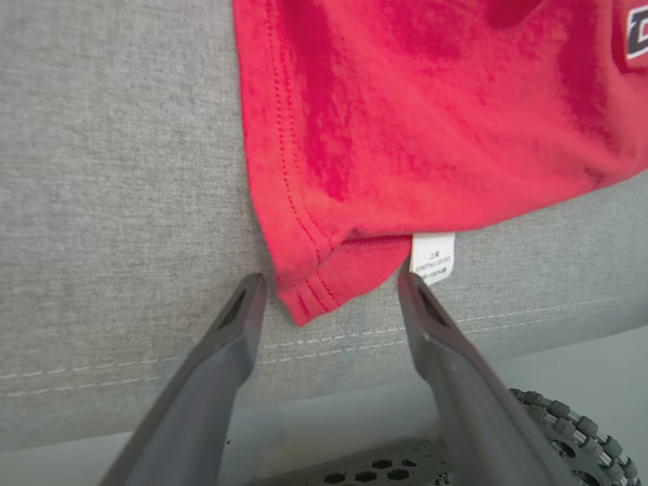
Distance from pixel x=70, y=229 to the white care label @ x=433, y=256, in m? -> 0.133 meters
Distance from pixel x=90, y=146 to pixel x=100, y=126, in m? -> 0.007 meters
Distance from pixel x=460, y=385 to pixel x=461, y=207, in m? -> 0.087 meters
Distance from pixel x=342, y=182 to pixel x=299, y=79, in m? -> 0.037 meters
